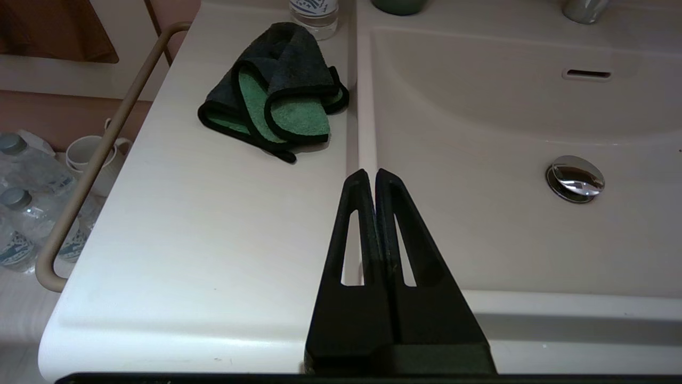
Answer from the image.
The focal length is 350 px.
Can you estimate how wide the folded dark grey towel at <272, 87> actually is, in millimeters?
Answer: My estimate is 130 millimeters.
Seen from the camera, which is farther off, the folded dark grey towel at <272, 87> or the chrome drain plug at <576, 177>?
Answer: That would be the chrome drain plug.
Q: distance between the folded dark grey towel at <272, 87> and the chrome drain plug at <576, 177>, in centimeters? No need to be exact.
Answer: 39 centimeters
